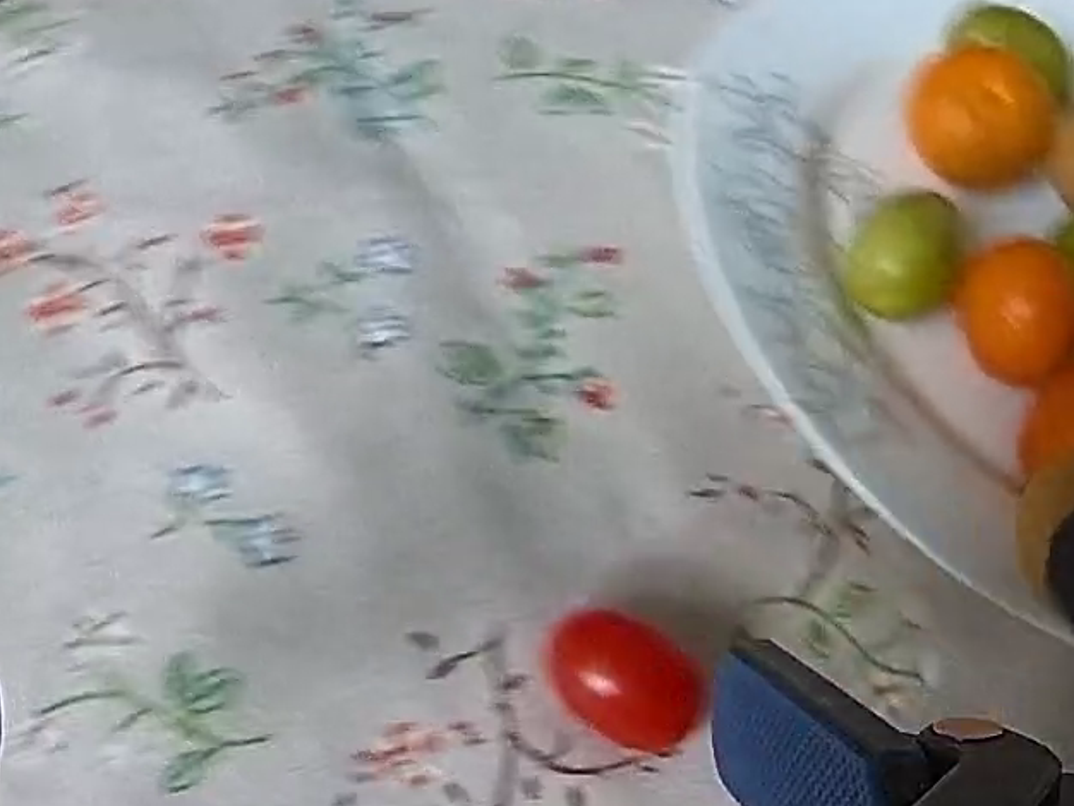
To fit around the tomato near (628,683), the fingers should spread 1.8 centimetres.
From the look of it, the cloth near (132,249) is 24.8 centimetres from the camera.
Looking through the camera, the white plate is about 27.3 centimetres away.
